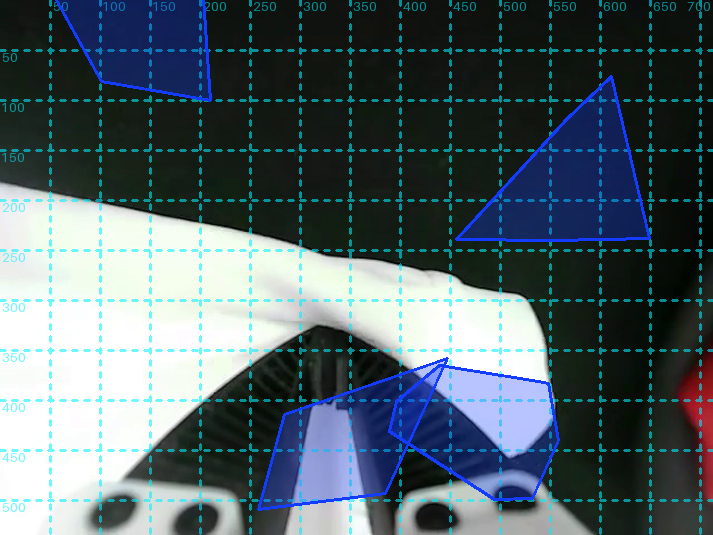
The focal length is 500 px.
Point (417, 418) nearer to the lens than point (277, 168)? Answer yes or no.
Yes
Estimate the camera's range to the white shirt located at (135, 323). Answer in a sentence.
Along the camera's viewing axis, the white shirt located at (135, 323) is 132 millimeters out.
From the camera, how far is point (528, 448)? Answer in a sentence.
The image puts point (528, 448) at a depth of 144 millimeters.
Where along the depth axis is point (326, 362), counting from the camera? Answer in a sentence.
Point (326, 362) is at a depth of 123 millimeters.
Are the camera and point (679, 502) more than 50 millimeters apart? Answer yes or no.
Yes
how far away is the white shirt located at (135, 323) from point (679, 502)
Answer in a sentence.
A string stretched from point (679, 502) to the white shirt located at (135, 323) would measure 145 millimeters.
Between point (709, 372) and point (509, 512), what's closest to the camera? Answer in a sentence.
From the camera's viewpoint, the closer of point (709, 372) and point (509, 512) is point (509, 512).
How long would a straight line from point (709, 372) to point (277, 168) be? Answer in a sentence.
A string stretched from point (709, 372) to point (277, 168) would measure 117 millimeters.
